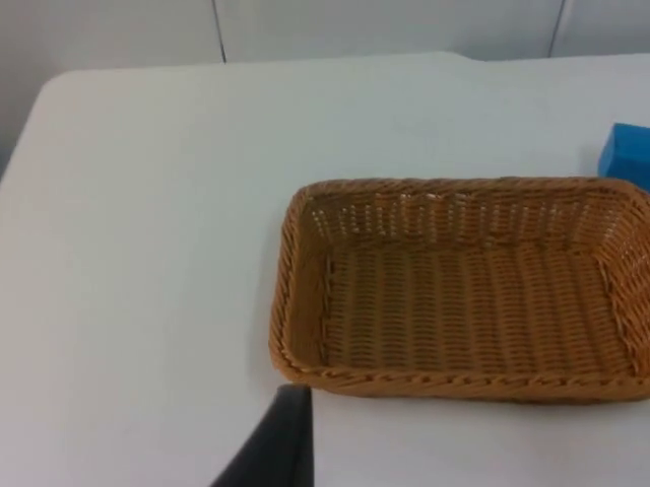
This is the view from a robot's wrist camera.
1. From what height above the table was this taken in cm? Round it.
42
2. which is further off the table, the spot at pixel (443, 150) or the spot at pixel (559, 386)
spot at pixel (559, 386)
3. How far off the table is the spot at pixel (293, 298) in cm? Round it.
6
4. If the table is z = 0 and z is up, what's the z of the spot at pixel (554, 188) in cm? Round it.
6
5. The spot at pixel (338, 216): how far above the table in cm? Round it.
4
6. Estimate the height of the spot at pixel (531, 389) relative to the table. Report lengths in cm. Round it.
6
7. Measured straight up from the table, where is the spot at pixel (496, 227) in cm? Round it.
3
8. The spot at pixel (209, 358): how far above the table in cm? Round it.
0
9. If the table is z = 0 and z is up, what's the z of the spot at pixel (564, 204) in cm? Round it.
5
